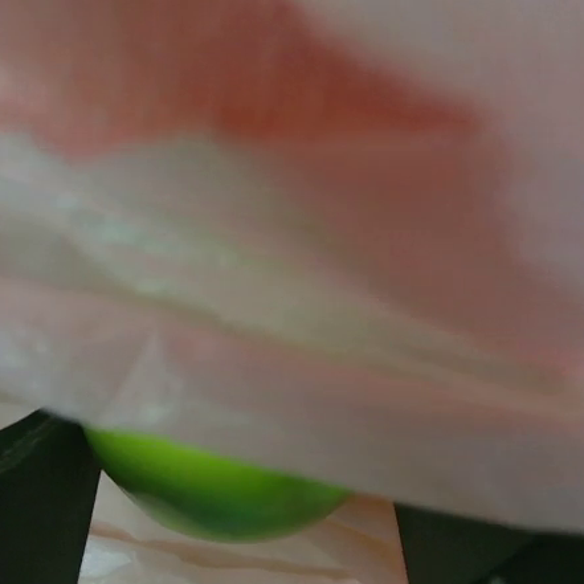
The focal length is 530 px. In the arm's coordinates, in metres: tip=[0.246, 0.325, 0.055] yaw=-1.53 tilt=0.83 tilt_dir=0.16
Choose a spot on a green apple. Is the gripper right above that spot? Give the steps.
Green apple: pixel (216, 484)
Going straight down, the gripper lands at: (261, 374)
Error right in the image ≈ 0.002 m
Error up in the image ≈ -0.011 m
Image right, in the arm's axes = (cos(yaw), sin(yaw)) = (cos(-1.53), sin(-1.53)) = (0.041, -0.999)
Image up, in the arm's axes = (-sin(yaw), cos(yaw)) = (0.999, 0.041)
Move = error right · image right + error up · image up = 0.002 · (0.041, -0.999) + (-0.011) · (0.999, 0.041) = (-0.011, -0.002) m
Target = tip + move = (0.246, 0.325) + (-0.011, -0.002) = (0.235, 0.323) m
Distance to move = √((-0.011)² + (-0.002)²) = 0.011 m
Lined up (within 0.02 m)? 0.011 < 0.02, so yes
